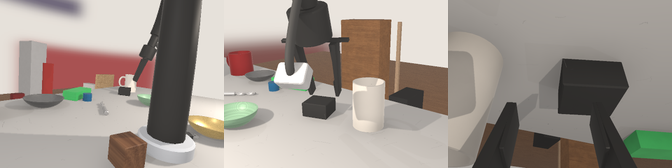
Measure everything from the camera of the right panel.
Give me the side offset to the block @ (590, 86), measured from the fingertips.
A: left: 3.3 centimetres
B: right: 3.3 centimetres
B
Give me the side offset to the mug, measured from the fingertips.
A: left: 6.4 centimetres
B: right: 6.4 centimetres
A
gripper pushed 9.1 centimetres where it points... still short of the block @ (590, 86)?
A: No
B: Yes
A
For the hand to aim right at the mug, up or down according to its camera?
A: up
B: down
A
